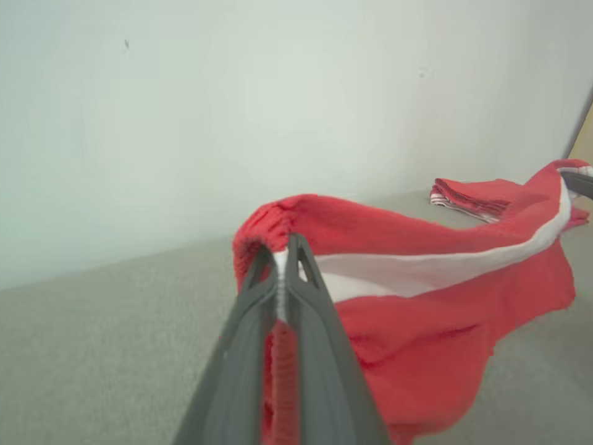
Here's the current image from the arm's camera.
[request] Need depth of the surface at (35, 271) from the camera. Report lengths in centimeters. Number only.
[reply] 43.7
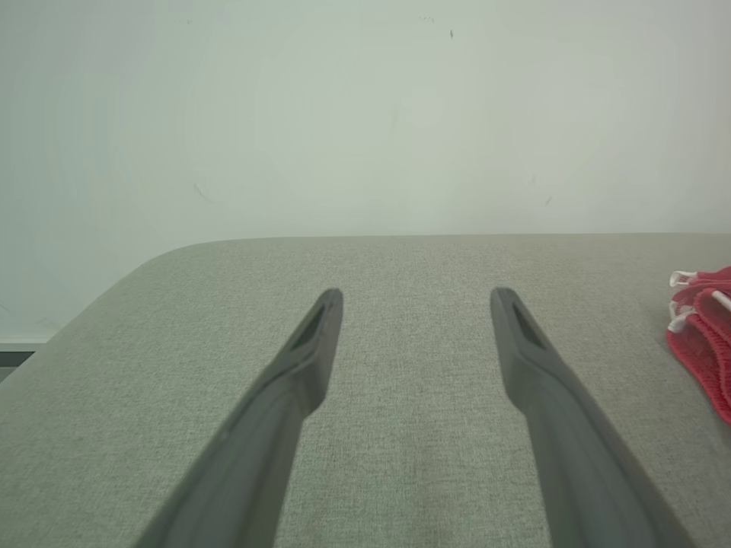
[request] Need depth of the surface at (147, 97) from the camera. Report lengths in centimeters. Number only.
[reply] 58.7
